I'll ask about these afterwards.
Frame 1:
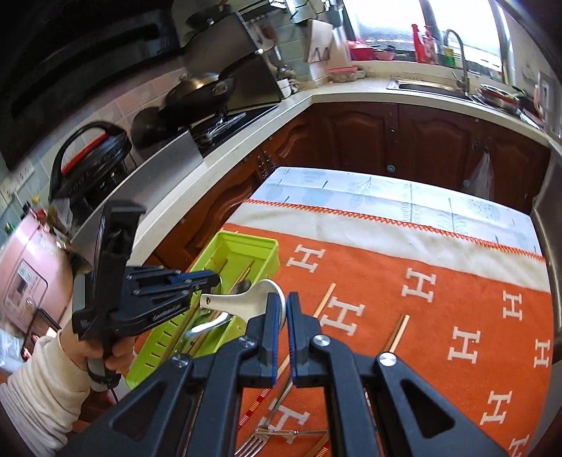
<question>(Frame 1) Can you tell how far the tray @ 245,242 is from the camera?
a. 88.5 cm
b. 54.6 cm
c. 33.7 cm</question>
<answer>c</answer>
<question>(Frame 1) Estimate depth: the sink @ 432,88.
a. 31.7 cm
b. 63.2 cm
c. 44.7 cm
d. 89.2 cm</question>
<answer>b</answer>
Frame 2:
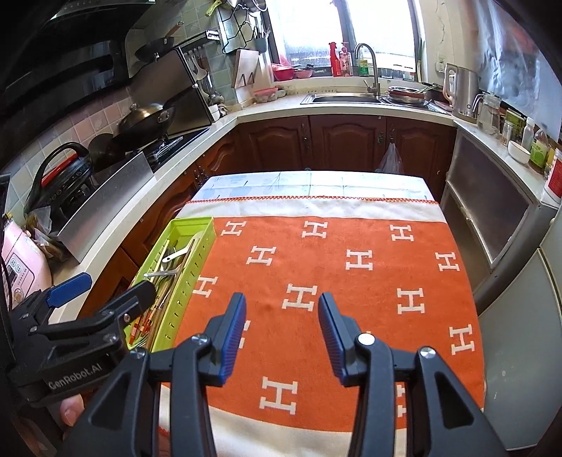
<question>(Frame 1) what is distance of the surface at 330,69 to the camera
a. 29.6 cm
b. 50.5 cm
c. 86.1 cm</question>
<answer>c</answer>
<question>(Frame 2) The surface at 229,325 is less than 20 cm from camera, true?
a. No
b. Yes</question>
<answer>b</answer>
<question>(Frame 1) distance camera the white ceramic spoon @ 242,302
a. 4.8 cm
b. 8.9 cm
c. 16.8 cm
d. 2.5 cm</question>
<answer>c</answer>
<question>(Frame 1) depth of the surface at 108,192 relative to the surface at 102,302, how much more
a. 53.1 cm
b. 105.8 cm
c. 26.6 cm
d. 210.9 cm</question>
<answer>c</answer>
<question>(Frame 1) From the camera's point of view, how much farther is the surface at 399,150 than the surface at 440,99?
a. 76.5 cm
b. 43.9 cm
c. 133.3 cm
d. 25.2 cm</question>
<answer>d</answer>
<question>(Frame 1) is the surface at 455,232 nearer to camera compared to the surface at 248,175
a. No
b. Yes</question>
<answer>b</answer>
